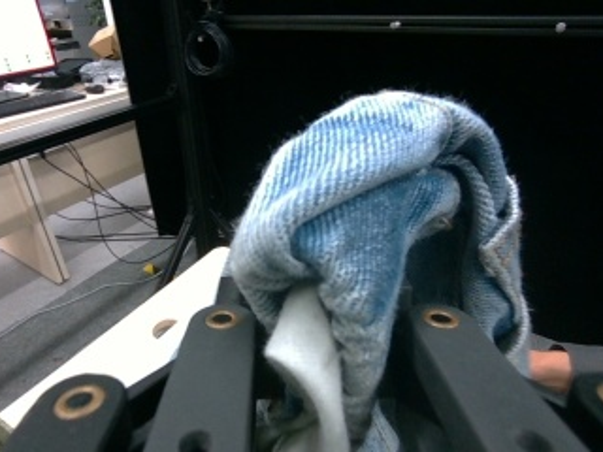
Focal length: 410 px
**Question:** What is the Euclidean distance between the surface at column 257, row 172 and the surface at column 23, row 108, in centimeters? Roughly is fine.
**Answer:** 100 centimeters.

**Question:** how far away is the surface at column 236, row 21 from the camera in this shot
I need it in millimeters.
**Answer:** 1311 millimeters.

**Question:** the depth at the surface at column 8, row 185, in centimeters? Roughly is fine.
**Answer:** 155 centimeters.

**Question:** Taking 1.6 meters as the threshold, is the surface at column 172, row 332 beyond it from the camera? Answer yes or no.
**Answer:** No.

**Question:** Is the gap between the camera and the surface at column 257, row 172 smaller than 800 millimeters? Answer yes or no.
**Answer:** No.

